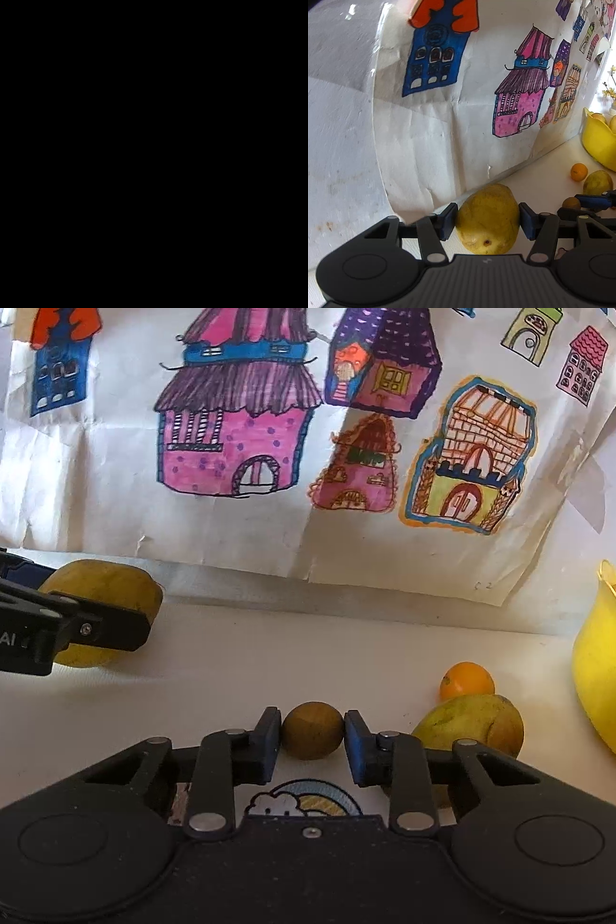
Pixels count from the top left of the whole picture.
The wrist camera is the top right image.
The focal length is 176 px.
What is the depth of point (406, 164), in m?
0.10
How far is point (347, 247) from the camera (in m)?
0.05
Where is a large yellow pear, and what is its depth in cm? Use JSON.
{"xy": [488, 220], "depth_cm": 11.7}
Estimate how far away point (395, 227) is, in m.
0.08
